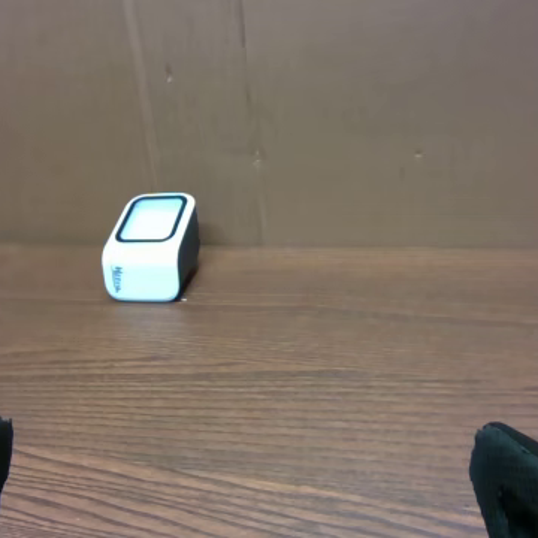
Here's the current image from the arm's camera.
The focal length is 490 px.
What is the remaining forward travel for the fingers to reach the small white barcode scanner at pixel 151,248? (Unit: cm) 41.0 cm
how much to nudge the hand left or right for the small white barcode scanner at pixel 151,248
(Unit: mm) 100 mm left
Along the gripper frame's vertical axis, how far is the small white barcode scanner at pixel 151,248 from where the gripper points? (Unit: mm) 128 mm down
